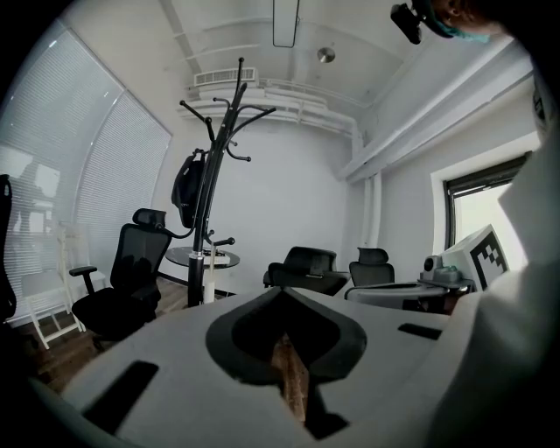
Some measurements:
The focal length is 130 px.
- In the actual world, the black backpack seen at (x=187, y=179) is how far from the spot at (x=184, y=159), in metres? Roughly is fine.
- That's roughly 2.1m.
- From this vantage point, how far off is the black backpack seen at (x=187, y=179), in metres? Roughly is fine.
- Around 0.4m.
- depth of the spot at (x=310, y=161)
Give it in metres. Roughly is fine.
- About 1.9m from the camera.
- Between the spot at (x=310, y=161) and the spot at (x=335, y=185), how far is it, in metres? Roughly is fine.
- It comes to 0.5m.
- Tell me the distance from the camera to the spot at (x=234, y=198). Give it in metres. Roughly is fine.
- Close to 1.8m.
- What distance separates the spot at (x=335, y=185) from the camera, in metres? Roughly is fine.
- Somewhere near 1.9m.
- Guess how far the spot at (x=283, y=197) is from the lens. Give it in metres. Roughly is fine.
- Somewhere near 1.8m.
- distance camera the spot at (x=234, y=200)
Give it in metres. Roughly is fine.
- Somewhere near 1.8m.
